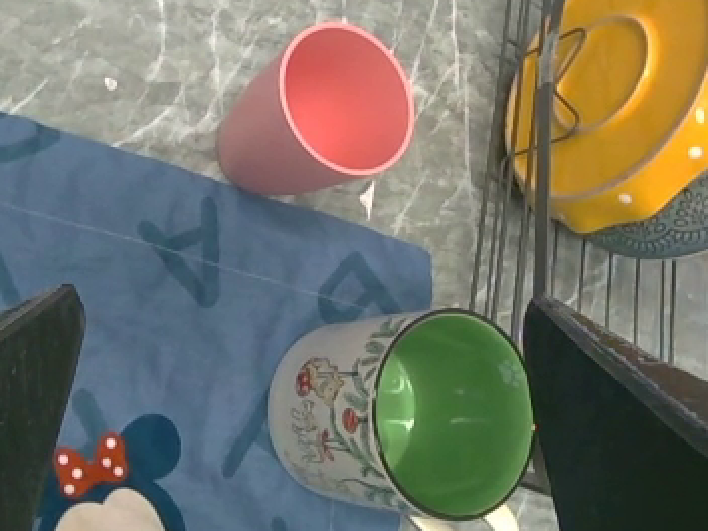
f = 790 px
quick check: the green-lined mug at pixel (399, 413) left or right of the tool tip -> Right
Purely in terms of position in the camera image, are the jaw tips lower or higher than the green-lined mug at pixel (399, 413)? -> Higher
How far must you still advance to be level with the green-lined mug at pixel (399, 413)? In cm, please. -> 12.8 cm
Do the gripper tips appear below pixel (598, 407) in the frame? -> No
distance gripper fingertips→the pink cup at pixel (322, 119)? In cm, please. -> 30.9 cm
